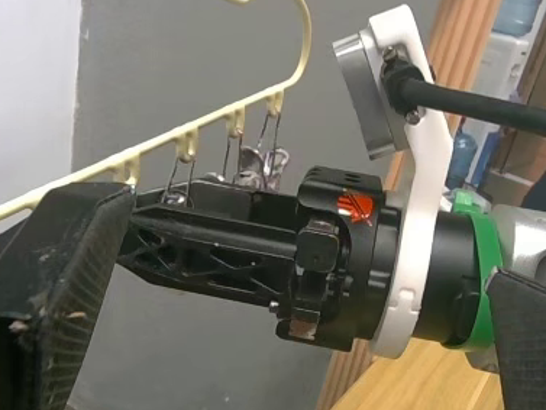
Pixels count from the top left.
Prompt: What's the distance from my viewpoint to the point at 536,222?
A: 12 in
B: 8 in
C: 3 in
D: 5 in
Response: B

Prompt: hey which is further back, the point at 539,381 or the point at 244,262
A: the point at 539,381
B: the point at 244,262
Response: B

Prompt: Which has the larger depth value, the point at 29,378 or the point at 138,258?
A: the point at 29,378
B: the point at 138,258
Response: B

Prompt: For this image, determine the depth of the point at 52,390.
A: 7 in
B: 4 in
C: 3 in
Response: C

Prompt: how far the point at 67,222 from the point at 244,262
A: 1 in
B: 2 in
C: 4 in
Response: C

